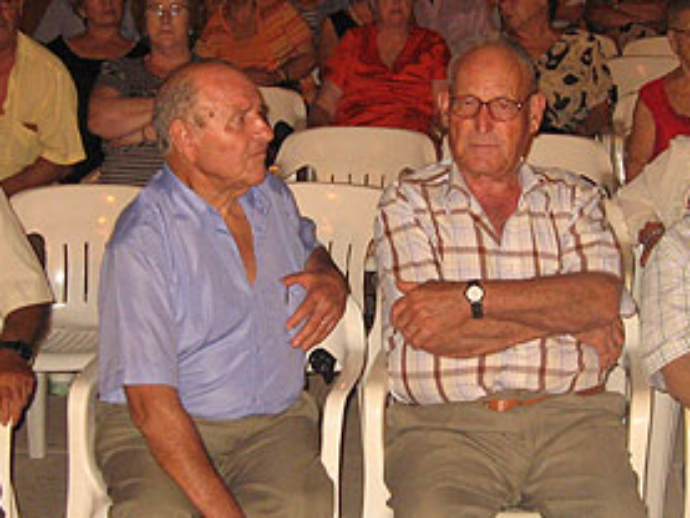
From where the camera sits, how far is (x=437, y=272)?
3.35 metres

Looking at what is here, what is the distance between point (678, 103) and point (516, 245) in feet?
5.72

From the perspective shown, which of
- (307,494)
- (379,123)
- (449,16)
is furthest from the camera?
(449,16)

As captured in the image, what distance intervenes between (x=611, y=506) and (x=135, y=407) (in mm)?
1021

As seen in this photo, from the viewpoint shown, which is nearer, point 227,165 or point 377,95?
point 227,165

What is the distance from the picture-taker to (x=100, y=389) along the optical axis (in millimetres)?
3233

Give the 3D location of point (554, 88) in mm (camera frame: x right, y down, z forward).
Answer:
(813, -663, 5619)

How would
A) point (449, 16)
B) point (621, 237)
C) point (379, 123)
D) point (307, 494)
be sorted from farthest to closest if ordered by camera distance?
point (449, 16)
point (379, 123)
point (621, 237)
point (307, 494)

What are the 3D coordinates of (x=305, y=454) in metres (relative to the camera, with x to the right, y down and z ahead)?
(-0.09, 0.43, 3.24)

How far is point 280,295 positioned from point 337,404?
28 cm

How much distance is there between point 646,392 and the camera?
329 centimetres

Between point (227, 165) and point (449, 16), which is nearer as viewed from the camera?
point (227, 165)

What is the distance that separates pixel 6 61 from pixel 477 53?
2085 millimetres

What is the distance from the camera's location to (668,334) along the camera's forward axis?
10.7ft

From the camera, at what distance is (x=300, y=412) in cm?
342

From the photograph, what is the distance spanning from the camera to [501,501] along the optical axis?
317cm

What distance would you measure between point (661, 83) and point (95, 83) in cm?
198

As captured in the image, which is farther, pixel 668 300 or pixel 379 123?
pixel 379 123

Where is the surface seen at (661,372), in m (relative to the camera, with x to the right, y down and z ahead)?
(0.72, 0.26, 3.26)

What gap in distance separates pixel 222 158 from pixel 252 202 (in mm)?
187

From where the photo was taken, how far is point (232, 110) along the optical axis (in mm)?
3227

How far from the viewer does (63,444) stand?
4799mm

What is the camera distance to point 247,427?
3319mm
